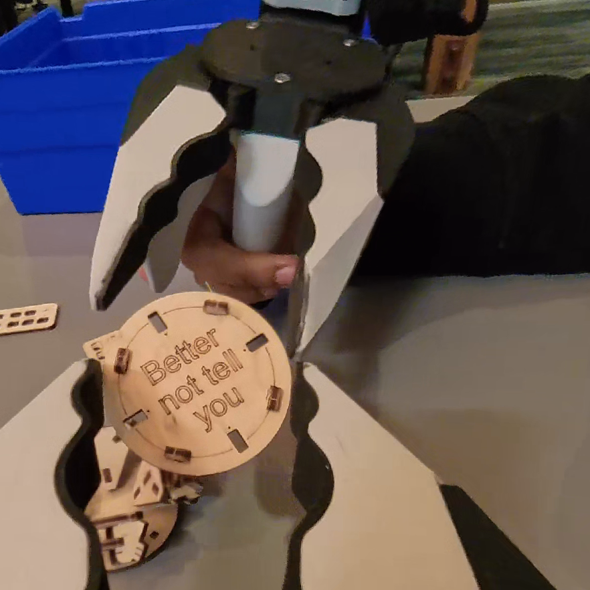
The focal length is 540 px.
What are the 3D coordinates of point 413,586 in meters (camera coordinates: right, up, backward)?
(0.017, -0.041, -0.071)

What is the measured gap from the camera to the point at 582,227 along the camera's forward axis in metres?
0.333

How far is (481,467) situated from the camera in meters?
0.229

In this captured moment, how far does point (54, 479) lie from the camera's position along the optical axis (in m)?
0.083

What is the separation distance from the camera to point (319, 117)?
0.734ft

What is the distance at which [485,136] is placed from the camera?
0.328 m

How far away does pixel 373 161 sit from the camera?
20.3 cm

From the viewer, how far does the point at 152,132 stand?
0.198m

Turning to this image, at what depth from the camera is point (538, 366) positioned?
282 mm

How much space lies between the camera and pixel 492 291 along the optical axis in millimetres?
336
